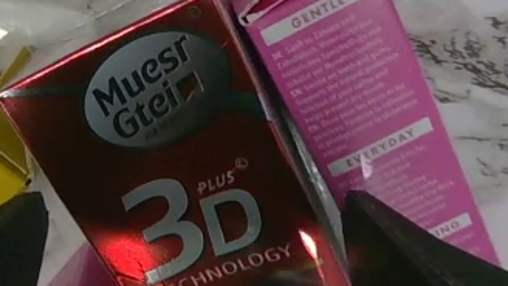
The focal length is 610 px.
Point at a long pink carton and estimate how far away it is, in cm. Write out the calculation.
Location: (313, 5)
Endpoints: (307, 145), (428, 85)
Span in the image = sqrt((428 - 307)^2 + (145 - 85)^2) = 135 px
True span: about 3.1 cm
Depth = focal length * true span / span in the image = 610 * 3.1 / 135 = 14.0 cm
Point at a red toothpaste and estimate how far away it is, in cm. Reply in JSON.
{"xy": [147, 129], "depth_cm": 13.9}
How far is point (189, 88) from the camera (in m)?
0.137
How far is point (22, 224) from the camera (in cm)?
13.1
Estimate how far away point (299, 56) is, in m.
0.139
